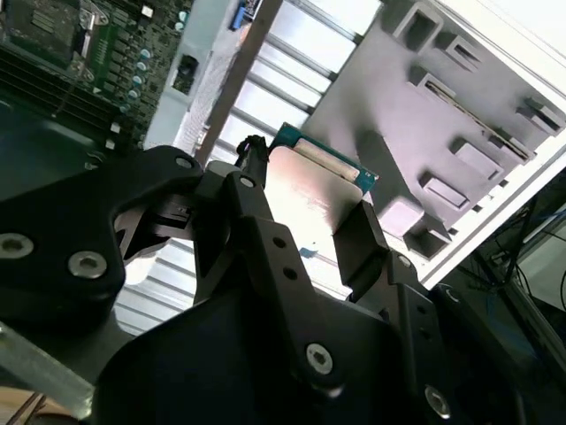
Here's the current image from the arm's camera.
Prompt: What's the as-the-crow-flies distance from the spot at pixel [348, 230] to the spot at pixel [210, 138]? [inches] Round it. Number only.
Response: 10

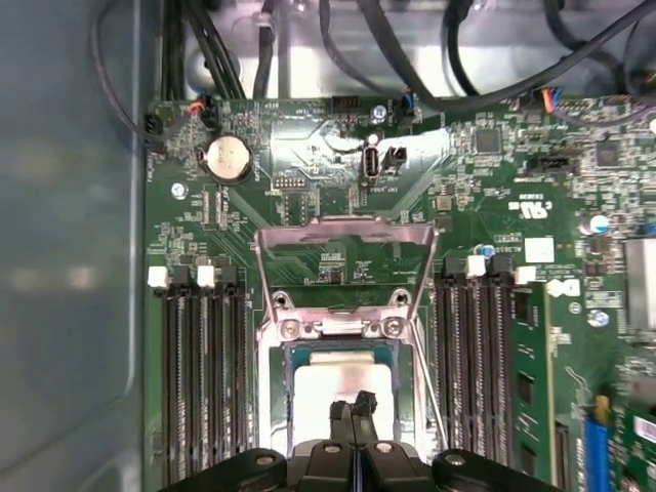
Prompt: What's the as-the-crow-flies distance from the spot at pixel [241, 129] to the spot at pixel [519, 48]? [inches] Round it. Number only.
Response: 6

